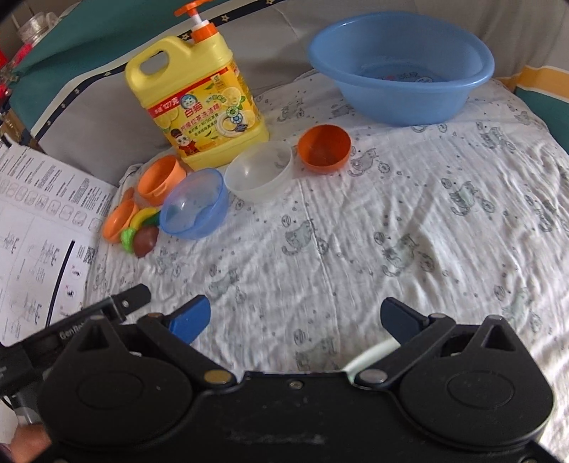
Please work out how wide the dark orange bowl located at (324, 149) is.

6.7 cm

Could you estimate how far the large blue basin is from the camera?

38.7 cm

How far is it from the yellow detergent jug located at (199, 107) over to the orange plate located at (117, 221)?

28.7 cm

